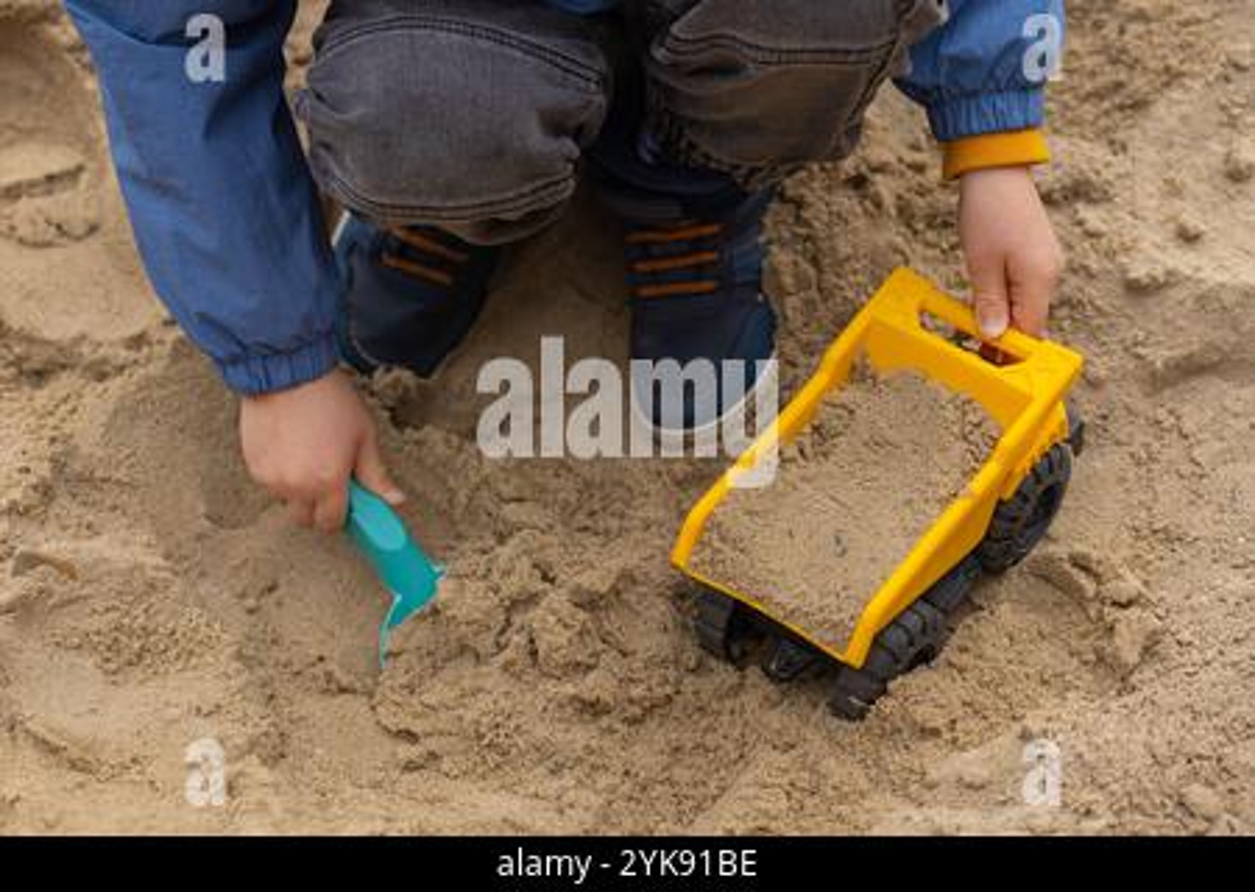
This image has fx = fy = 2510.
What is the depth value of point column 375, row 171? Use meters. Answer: 1.22 m.
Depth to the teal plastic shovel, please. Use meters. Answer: 1.29 m.
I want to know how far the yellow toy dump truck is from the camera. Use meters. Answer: 1.22 m.
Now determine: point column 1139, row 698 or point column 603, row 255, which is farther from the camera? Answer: Point column 603, row 255.
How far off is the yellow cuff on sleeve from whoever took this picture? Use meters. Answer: 1.30 m.
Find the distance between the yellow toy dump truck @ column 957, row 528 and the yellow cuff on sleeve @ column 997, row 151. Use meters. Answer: 0.21 m.
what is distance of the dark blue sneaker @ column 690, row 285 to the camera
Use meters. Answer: 1.41 m.
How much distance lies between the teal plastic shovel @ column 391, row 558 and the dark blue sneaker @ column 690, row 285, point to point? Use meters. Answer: 0.24 m.
